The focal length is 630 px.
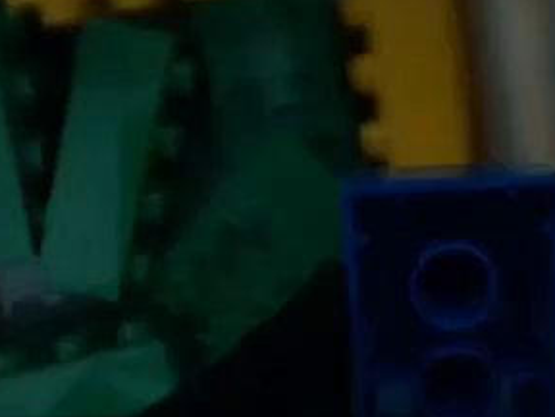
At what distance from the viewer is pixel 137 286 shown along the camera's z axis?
159 mm

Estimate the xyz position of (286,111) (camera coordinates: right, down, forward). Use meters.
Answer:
(0.002, -0.022, 0.144)

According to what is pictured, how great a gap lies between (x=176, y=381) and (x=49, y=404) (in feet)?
0.103

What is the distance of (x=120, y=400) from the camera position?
16.2 cm

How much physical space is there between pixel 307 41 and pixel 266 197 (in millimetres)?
37

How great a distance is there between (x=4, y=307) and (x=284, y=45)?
10.2 centimetres

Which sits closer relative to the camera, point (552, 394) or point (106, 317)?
point (552, 394)

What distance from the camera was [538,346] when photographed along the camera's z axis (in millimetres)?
84

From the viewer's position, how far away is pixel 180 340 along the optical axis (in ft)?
0.527

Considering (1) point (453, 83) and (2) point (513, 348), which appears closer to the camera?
(2) point (513, 348)

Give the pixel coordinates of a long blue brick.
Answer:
[457,342]

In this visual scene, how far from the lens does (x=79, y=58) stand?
0.473 ft

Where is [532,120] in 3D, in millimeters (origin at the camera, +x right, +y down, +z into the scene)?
(74, -26, 171)

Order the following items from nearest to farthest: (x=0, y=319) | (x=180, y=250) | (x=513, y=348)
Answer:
(x=513, y=348)
(x=180, y=250)
(x=0, y=319)

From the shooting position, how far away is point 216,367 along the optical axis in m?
0.072

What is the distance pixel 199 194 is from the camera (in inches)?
6.00

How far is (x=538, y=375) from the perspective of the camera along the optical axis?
8.4cm

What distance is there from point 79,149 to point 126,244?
23mm
